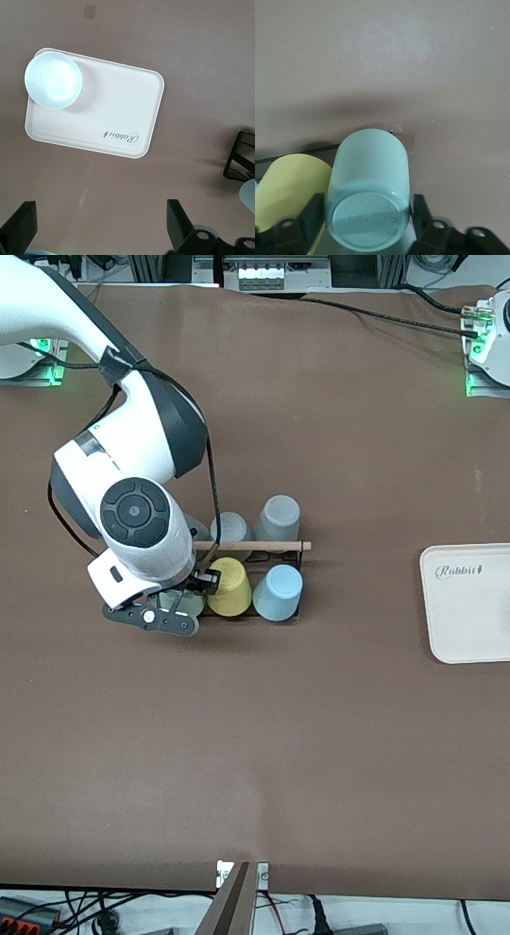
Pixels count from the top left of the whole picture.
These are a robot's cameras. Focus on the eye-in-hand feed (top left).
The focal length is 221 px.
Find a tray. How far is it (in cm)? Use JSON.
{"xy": [121, 113], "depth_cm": 53.9}
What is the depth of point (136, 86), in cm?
52.6
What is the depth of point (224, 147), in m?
0.57
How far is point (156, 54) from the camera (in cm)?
51.4
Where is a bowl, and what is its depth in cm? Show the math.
Position in the image: (54, 80)
Opposite edges: (53, 51), (53, 108)
Apparent span = 108 - 51 = 57 px
Actual span ≈ 12.1 cm
Depth = focal length * actual span / apparent span = 221 * 12.1 / 57 = 46.9 cm
